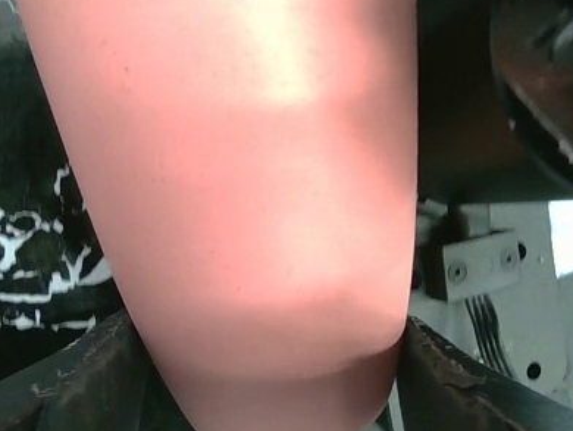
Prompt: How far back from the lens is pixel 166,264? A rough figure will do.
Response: 4 inches

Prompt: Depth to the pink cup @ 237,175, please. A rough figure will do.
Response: 4 inches

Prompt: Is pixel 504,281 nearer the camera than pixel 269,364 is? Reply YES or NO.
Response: NO

